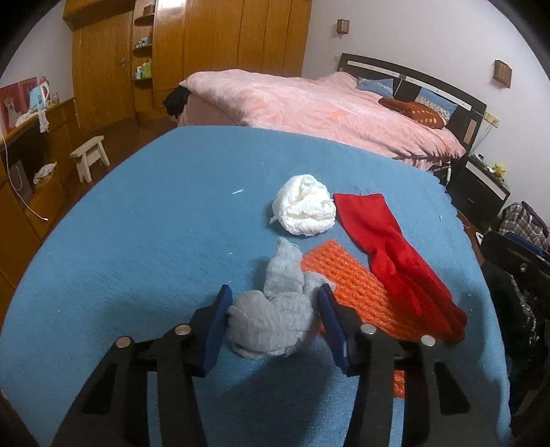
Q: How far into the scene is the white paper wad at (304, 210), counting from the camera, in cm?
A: Looks like 17.3 cm.
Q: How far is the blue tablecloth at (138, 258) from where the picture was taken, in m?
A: Roughly 0.151 m from the viewpoint.
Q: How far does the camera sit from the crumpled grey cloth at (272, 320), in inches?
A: Around 3.8 in.
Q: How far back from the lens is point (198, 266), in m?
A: Looks like 0.155 m.
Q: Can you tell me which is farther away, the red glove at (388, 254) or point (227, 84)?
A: Point (227, 84), I'd say.
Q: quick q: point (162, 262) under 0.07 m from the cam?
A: no
